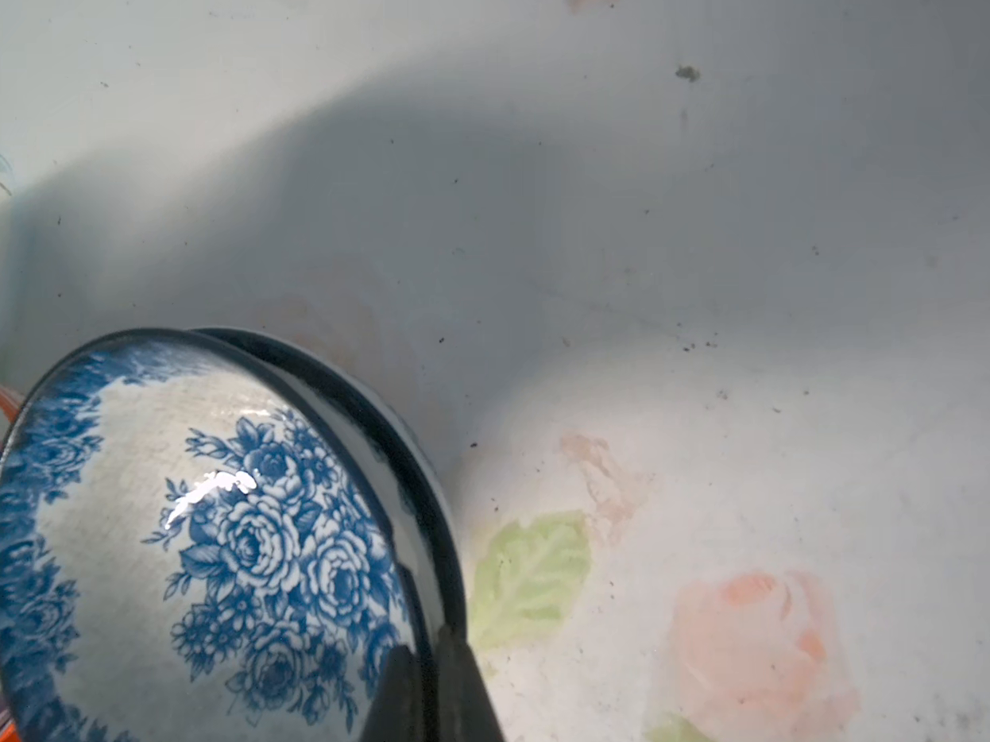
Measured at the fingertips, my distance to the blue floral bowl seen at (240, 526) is 7.9 centimetres.
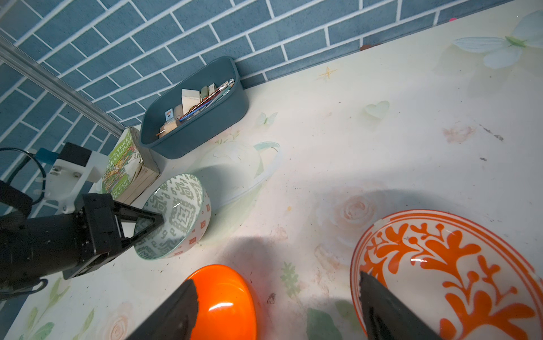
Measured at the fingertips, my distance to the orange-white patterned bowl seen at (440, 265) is 17.5 centimetres.
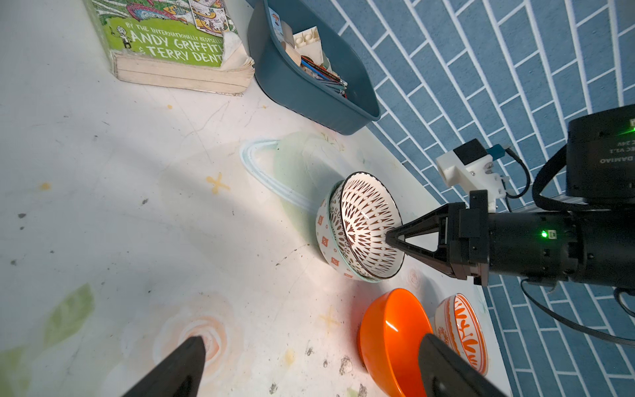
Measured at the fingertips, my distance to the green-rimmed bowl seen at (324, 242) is 14.6 centimetres.
